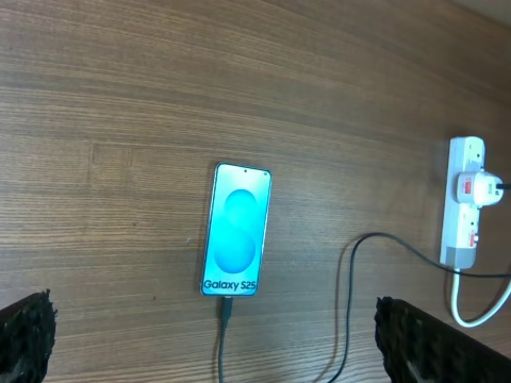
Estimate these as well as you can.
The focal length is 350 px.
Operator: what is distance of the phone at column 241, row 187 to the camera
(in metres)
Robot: 0.388 metres
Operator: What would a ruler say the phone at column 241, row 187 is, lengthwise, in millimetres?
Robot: 143 millimetres
